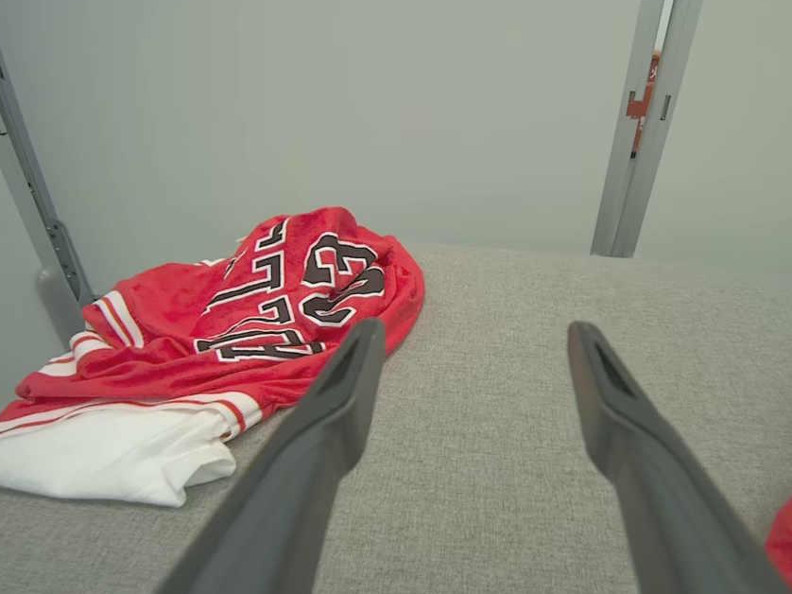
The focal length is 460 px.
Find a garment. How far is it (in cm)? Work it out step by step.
Position in the image: (207, 343)
Opposite edges: (27, 490), (368, 229)
Apparent size = sqrt((368 - 27)^2 + (490 - 229)^2) = 429 px
Physical size: about 25.7 cm
Distance = focal length * physical size / apparent size = 460 * 25.7 / 429 = 27.6 cm
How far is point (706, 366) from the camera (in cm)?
31.0
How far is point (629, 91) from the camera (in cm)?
65.8
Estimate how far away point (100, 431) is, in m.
0.228
